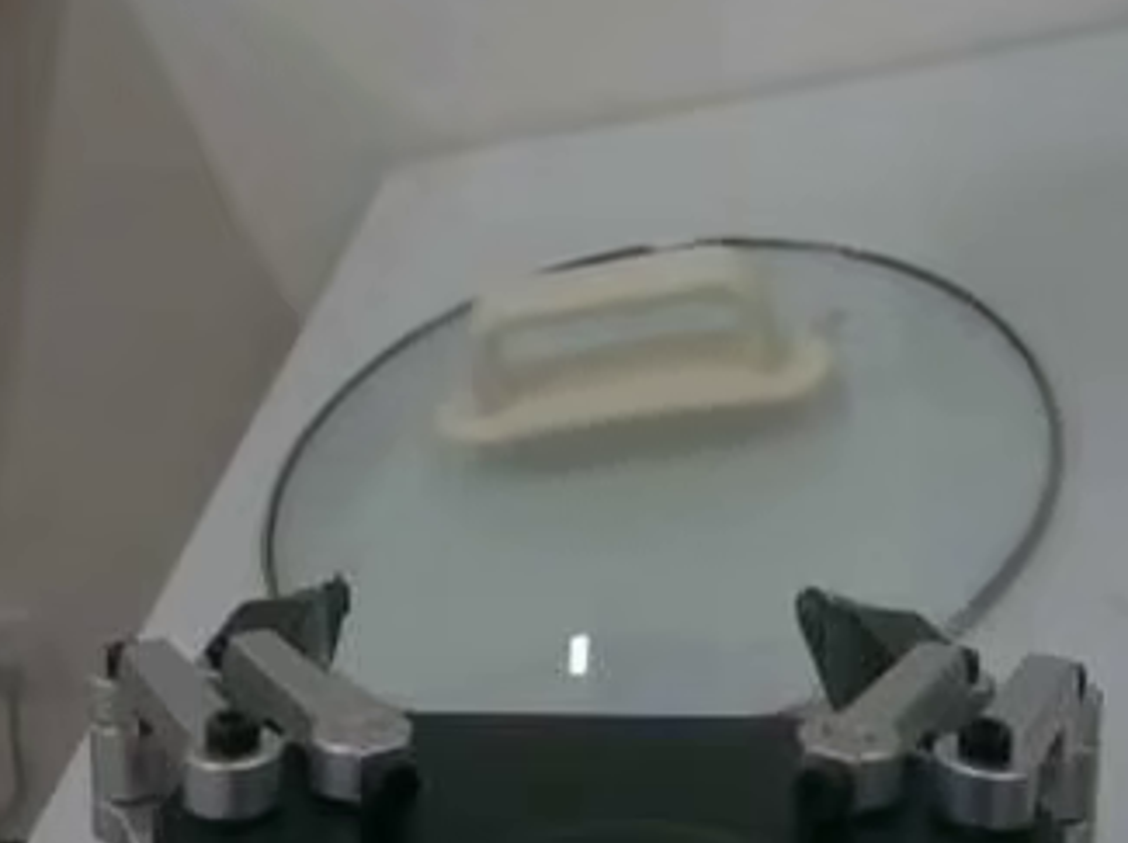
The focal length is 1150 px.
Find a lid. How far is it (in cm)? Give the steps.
Position in the image: (577, 487)
Opposite edges: (282, 477), (1056, 477)
Size in pixels = 1056 - 282 = 774 px
True size: about 27.8 cm
Distance = focal length * true size / size in pixels = 1150 * 27.8 / 774 = 41.3 cm
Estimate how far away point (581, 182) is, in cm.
63.0
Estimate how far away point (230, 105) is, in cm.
74.5
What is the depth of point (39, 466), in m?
0.936
